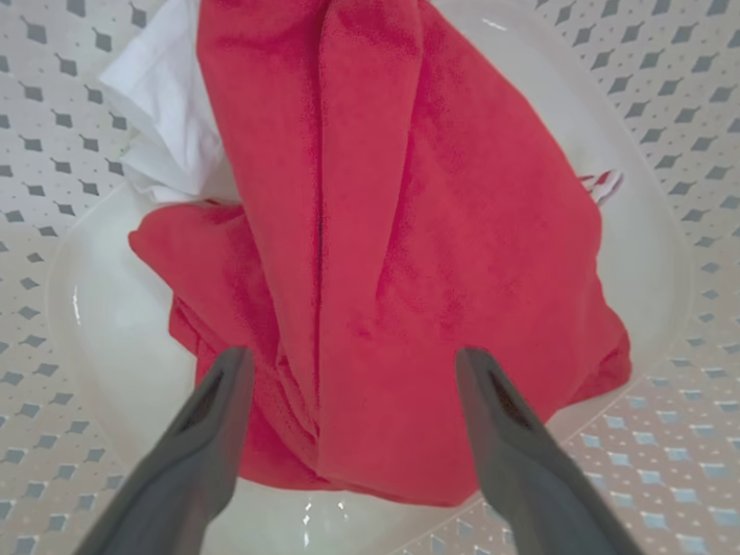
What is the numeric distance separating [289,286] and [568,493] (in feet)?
0.359

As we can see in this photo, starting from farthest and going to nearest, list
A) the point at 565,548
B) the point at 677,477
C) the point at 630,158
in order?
the point at 630,158, the point at 677,477, the point at 565,548

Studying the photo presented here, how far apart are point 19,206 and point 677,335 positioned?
25.9 cm

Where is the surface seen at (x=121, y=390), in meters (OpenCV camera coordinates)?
(-0.113, 0.051, 0.224)

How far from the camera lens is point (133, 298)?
0.747 ft

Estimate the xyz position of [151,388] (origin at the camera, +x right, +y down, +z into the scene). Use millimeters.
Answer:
(-99, 51, 226)

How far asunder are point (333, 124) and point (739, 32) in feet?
0.409

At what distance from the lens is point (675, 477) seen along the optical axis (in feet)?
0.476

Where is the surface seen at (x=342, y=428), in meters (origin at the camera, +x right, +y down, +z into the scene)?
(-0.009, 0.049, 0.162)

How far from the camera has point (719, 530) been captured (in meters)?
0.122

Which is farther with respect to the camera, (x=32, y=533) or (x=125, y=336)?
(x=125, y=336)

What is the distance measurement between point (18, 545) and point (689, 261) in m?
0.260

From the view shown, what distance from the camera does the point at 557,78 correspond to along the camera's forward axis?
0.726 feet

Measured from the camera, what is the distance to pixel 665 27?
175mm

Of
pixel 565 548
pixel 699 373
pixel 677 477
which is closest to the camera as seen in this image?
pixel 565 548

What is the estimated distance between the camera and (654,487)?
146 mm

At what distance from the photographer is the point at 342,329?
158mm

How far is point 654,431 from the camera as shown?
166 millimetres

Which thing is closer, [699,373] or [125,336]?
[699,373]

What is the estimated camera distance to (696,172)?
0.189 m

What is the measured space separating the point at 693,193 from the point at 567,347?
0.261 ft

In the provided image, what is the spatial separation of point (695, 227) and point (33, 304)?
270 mm
